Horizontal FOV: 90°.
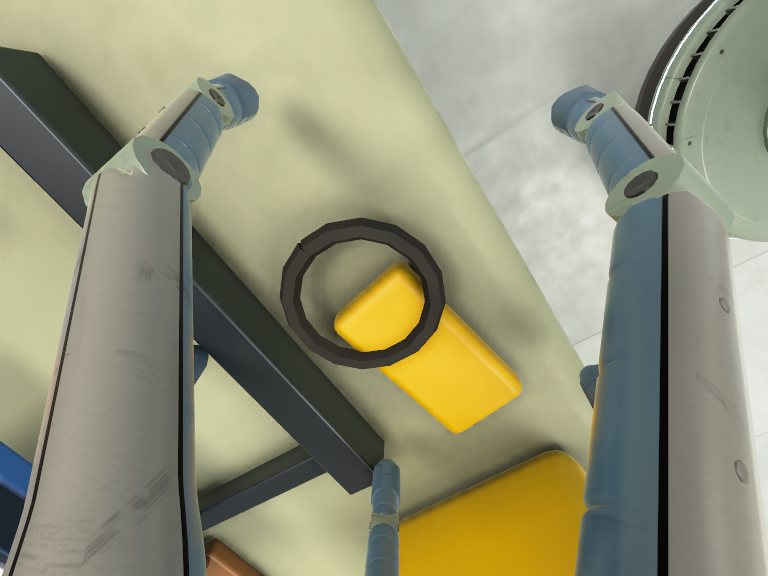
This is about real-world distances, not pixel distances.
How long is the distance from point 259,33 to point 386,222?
0.094m

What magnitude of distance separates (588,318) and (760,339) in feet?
1.533

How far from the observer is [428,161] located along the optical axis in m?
0.176

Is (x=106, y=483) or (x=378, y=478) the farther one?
(x=378, y=478)

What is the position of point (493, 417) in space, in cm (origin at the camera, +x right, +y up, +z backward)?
(6.7, -7.9, -23.4)

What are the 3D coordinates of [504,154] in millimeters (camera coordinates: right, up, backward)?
(271, 300, -867)

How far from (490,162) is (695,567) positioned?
923 millimetres

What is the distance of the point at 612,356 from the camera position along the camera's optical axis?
0.050 meters

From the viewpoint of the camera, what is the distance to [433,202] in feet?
0.598

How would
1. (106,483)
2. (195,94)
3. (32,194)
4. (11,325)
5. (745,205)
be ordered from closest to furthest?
(106,483), (195,94), (32,194), (11,325), (745,205)

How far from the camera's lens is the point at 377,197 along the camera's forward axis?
7.18 inches

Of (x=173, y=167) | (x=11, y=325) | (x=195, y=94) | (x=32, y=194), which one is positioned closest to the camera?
(x=173, y=167)

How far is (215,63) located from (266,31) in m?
0.026

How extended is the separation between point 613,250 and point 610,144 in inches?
1.36

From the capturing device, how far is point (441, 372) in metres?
0.200

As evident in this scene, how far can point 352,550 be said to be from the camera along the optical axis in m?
0.293

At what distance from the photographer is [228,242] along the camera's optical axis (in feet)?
0.638

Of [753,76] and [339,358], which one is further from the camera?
[753,76]

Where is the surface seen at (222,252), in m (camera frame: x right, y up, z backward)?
(-0.083, 0.018, -0.197)

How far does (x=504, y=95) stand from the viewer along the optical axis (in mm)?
818

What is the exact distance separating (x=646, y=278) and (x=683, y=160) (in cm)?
2.4

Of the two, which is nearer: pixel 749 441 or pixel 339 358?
pixel 749 441

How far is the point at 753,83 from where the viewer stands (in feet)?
1.836
